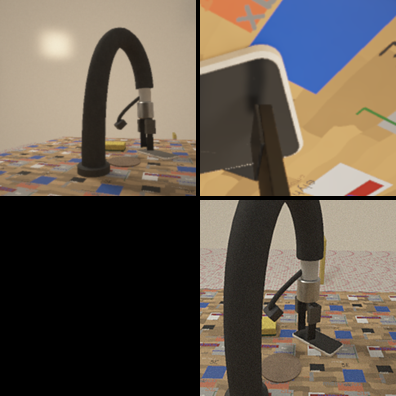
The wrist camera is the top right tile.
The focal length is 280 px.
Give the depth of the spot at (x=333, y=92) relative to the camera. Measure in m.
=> 0.138 meters
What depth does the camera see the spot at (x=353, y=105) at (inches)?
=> 5.8 inches
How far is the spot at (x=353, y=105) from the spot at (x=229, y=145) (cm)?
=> 6.4 centimeters
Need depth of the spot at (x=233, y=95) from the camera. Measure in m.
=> 0.117 meters
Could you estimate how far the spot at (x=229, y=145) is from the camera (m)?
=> 0.137 meters
